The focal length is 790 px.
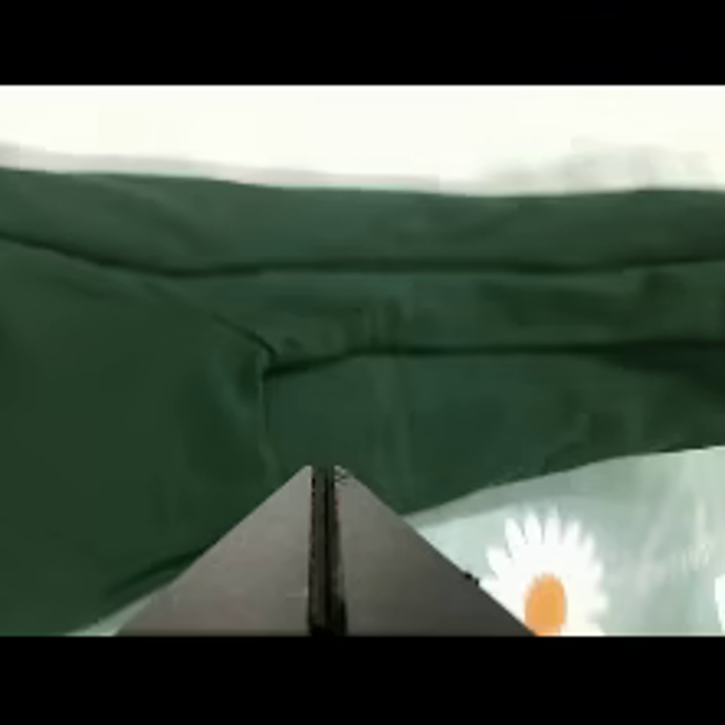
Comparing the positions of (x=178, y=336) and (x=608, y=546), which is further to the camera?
(x=608, y=546)

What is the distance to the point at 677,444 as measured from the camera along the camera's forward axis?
554mm

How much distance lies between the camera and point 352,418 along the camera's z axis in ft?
1.31

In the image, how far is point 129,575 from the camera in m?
0.32

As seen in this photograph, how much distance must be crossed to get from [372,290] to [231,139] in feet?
0.34

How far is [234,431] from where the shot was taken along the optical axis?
0.36 m

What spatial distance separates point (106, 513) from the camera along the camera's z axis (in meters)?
0.32

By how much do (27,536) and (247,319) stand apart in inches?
5.32

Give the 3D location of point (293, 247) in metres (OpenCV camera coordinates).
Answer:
(-0.034, -0.057, 0.391)

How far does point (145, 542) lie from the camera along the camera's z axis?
32.8 centimetres

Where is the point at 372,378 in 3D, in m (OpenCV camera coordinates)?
(0.005, 0.009, 0.411)

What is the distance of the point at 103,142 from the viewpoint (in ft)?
1.10

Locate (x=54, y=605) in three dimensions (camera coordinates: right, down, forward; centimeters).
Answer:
(-12.0, 9.5, 30.2)

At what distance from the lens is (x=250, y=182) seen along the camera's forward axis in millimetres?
380

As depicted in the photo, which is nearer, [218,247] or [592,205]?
[218,247]

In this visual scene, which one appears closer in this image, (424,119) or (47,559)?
(47,559)

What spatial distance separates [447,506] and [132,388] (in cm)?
19.0

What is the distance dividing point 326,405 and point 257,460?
4.8 centimetres

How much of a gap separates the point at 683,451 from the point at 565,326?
154mm

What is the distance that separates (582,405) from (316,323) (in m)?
0.20

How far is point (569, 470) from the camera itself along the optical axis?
502 mm
